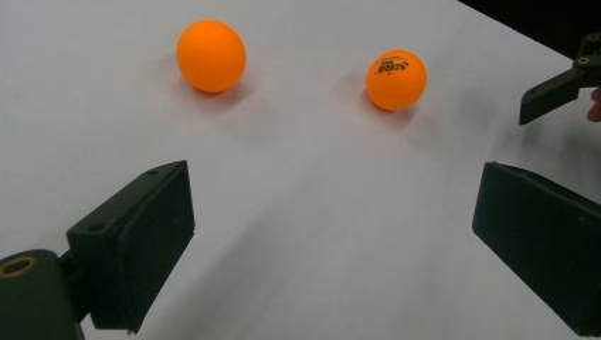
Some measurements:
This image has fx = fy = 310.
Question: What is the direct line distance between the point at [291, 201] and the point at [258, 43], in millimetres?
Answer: Close to 135 millimeters.

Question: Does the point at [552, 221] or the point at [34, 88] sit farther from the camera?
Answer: The farther one is the point at [34, 88].

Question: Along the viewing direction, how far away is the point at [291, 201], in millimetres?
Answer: Depth: 164 millimeters.

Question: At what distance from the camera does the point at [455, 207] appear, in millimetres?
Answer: Approximately 189 millimeters.

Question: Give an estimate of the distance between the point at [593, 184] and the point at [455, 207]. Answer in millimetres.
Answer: Roughly 135 millimeters.

